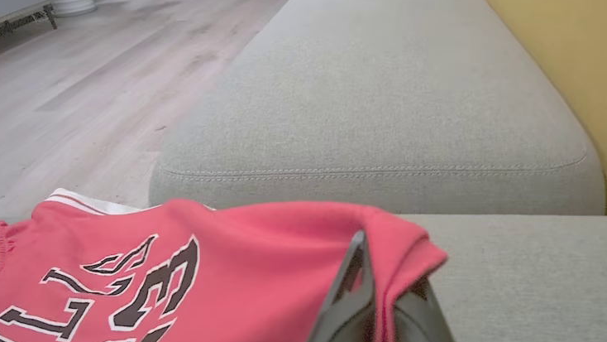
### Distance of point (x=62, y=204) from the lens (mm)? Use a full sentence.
From where the picture was taken, point (x=62, y=204) is about 382 mm away.

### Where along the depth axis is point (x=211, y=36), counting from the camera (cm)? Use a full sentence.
The camera sees point (x=211, y=36) at a depth of 228.1 cm.

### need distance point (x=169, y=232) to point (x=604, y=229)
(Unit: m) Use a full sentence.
The distance of point (x=169, y=232) from point (x=604, y=229) is about 0.323 m.

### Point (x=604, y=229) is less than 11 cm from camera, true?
no

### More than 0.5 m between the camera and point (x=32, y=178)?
yes

